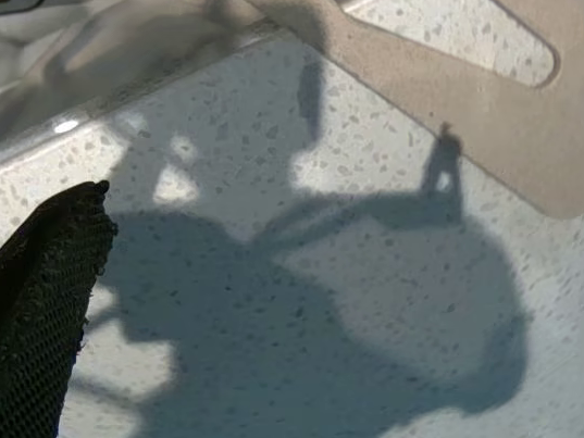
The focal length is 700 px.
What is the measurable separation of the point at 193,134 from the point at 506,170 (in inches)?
4.52

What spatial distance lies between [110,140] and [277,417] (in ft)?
0.44

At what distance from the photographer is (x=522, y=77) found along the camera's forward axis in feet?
0.82

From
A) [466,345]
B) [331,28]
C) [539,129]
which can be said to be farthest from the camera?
[466,345]

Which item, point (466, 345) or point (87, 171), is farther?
point (466, 345)

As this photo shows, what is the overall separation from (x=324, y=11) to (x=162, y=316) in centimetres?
12.5

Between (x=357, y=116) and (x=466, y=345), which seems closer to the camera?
(x=357, y=116)

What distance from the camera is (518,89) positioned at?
0.812ft

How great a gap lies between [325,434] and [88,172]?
0.15 meters

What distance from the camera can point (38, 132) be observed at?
0.24 m

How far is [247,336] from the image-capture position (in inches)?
10.81

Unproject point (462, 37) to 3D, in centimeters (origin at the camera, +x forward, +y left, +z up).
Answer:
(24.1, -5.9, 6.2)

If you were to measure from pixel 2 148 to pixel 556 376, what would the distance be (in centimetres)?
24.3

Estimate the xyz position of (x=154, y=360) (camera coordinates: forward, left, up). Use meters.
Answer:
(0.272, 0.053, -0.055)

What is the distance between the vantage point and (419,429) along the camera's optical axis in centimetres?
30.7

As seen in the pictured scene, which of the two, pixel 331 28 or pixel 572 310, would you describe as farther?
pixel 572 310

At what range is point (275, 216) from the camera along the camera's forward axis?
25.7 centimetres

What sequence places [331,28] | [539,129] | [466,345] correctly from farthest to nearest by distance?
[466,345]
[539,129]
[331,28]

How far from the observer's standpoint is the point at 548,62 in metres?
0.25

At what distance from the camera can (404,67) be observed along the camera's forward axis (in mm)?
239

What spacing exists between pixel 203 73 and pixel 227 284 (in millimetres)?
79

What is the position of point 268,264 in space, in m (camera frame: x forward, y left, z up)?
(0.264, 0.009, -0.017)

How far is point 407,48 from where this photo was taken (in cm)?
23.6
